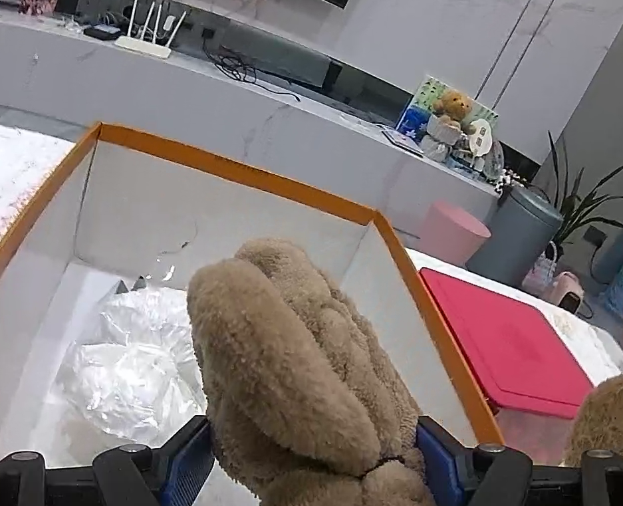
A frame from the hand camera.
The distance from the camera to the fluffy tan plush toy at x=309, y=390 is 11 cm.
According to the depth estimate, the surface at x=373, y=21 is 173 cm from the camera.
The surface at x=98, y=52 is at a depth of 143 cm.
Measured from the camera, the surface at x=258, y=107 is 162 cm away.
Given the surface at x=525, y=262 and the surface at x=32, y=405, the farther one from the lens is the surface at x=525, y=262.
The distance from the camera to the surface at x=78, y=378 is 21 cm.
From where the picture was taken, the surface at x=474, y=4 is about 172 cm away.
